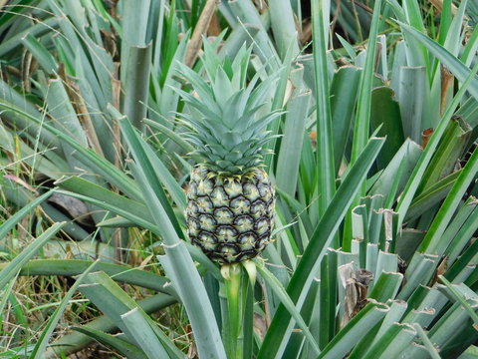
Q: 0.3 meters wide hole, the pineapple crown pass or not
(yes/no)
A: yes
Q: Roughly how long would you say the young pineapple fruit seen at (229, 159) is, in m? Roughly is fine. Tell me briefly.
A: 0.3 meters, roughly.
